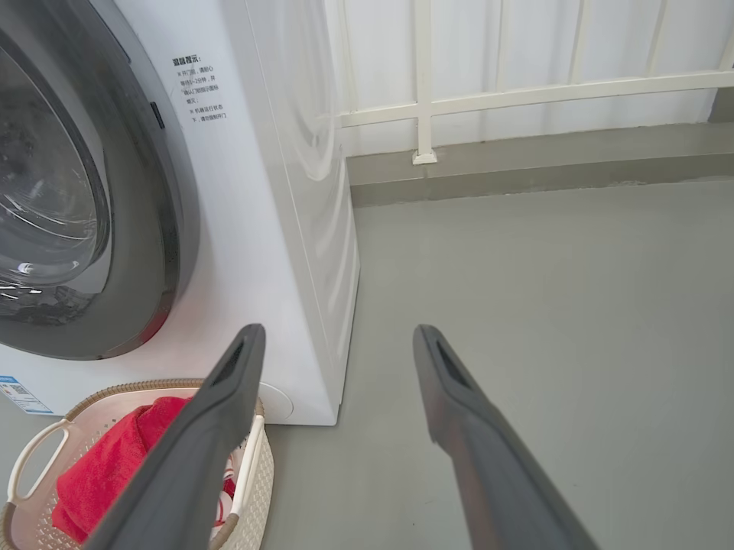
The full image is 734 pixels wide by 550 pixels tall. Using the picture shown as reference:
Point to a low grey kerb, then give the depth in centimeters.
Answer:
(564, 163), 120.1 centimeters

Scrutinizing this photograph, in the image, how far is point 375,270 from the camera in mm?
998

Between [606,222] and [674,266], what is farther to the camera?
[606,222]

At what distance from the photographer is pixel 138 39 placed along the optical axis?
0.959 feet

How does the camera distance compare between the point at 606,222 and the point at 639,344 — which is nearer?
the point at 639,344

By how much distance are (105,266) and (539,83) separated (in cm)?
133.9

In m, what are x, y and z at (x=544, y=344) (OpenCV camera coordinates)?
(0.327, 0.131, 0.726)

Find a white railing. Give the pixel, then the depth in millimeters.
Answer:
(526,97), 1270 millimeters

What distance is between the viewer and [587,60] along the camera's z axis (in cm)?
121.9

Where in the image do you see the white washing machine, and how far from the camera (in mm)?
(266, 252), 396 mm

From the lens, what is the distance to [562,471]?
0.521 meters

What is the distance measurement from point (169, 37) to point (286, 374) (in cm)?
39.7

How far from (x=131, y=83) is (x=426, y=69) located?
107.0 centimetres

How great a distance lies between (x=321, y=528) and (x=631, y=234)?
0.998 m

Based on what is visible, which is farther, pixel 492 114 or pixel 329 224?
pixel 492 114

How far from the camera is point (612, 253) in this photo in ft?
3.098

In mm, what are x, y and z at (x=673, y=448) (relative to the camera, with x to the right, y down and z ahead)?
(430, 243, 538)

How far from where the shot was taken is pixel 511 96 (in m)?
1.271

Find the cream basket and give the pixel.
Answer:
[37, 462]

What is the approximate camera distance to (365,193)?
1.292 meters

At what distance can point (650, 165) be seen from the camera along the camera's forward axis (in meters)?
1.180
